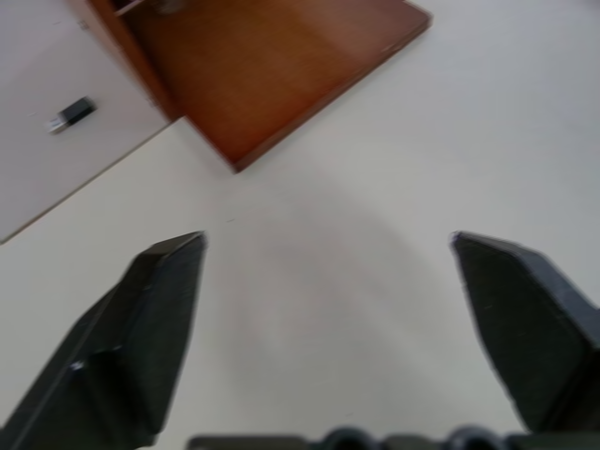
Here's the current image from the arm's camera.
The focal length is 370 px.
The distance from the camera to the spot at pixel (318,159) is 226 millimetres.
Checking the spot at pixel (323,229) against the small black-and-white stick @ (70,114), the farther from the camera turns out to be the small black-and-white stick @ (70,114).
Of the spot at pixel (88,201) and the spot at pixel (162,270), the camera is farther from the spot at pixel (88,201).
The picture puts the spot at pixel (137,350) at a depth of 63 millimetres.
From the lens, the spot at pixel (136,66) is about 210 millimetres away.
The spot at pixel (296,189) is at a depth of 219 millimetres.
